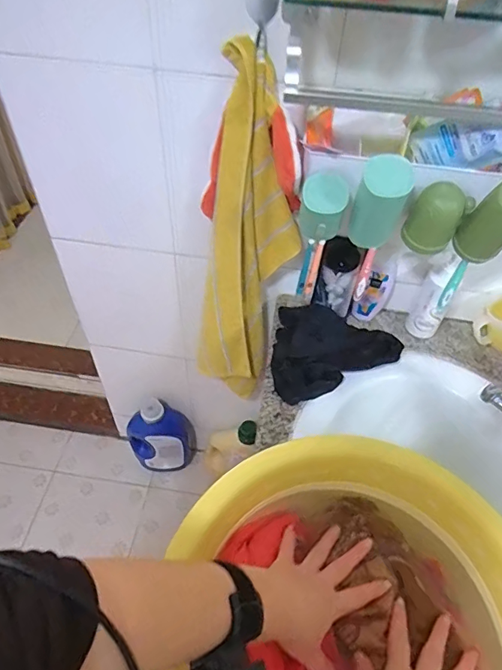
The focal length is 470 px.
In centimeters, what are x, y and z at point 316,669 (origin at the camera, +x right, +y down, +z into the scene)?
(6.5, 33.2, 46.7)

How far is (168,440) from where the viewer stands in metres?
1.347

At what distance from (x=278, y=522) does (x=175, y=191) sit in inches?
23.07

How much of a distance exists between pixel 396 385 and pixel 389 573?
35.9 centimetres

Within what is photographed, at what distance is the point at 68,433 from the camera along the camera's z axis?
1.555 metres

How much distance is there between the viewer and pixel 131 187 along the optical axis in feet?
2.909

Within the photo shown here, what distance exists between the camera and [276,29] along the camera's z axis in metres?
0.616

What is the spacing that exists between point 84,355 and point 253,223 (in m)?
1.075

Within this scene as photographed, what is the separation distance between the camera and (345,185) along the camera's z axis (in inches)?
23.63

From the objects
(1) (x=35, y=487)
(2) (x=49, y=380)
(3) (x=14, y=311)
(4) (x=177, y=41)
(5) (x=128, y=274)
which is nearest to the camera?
(4) (x=177, y=41)

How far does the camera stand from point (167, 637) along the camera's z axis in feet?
1.071

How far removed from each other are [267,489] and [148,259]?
0.577 metres

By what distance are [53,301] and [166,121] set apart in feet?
4.204

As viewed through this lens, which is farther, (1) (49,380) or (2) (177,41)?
(1) (49,380)

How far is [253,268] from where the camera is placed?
84.9 centimetres

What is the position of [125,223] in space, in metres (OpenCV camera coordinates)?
(-0.247, -0.220, 0.923)

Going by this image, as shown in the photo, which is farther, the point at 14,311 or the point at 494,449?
the point at 14,311

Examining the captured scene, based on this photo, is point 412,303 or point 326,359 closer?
point 326,359

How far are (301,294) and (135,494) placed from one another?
3.204 feet

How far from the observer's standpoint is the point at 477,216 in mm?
613

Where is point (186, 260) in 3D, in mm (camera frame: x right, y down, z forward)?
(-129, -148, 934)

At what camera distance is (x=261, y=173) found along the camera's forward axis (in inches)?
27.92

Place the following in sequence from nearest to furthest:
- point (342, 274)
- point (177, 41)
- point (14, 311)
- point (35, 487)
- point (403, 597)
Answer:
point (403, 597)
point (177, 41)
point (342, 274)
point (35, 487)
point (14, 311)
